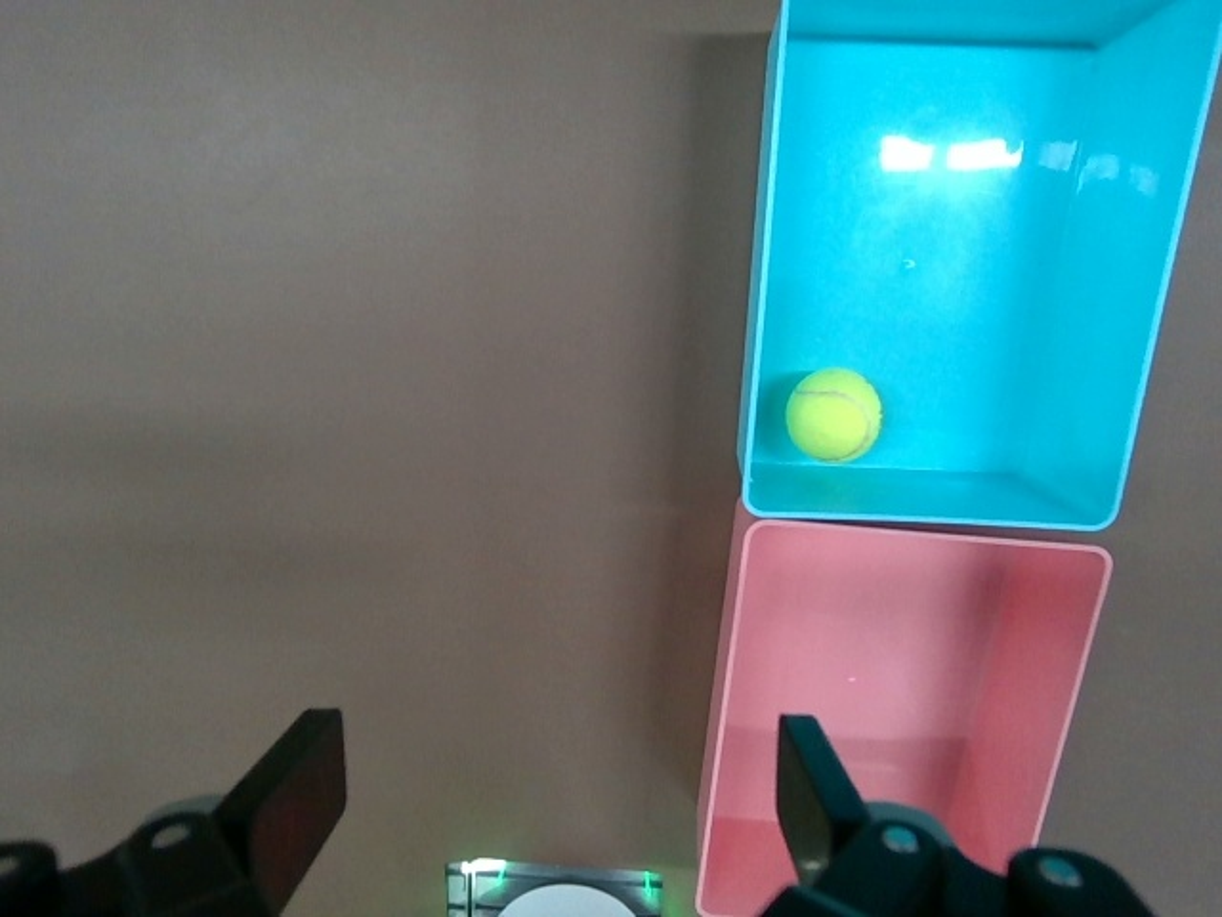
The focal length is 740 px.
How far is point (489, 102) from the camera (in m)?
0.506
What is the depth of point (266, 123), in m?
0.513
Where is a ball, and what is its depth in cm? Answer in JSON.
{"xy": [833, 411], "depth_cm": 49.6}
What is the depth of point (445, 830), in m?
0.657
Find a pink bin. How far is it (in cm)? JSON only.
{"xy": [936, 650], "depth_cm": 60.1}
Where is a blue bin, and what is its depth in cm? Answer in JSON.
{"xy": [978, 163], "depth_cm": 51.0}
